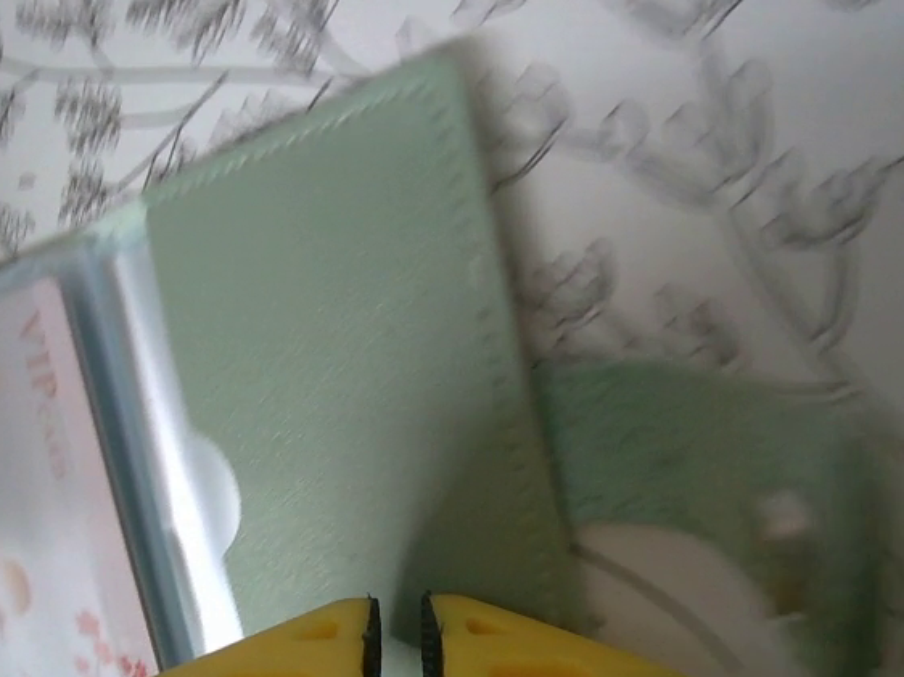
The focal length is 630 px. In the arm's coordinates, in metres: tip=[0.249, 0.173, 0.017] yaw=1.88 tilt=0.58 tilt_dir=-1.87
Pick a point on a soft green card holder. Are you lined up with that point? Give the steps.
Soft green card holder: pixel (333, 282)
Where the gripper would land: (414, 613)
Gap right in the image ≈ -0.012 m
Gap up in the image ≈ 0.051 m
Image right, in the arm's axes = (cos(yaw), sin(yaw)) = (cos(1.88), sin(1.88)) = (-0.304, 0.953)
Image up, in the arm's axes = (-sin(yaw), cos(yaw)) = (-0.953, -0.304)
Move = gap right · image right + gap up · image up = -0.012 · (-0.304, 0.953) + 0.051 · (-0.953, -0.304) = (-0.045, -0.027) m
New position = tip + move = (0.249, 0.173) + (-0.045, -0.027) = (0.204, 0.146) m
Distance to move = √((-0.045)² + (-0.027)²) = 0.052 m
Lined up (within 0.02 m)? 0.052 ≥ 0.02, so no
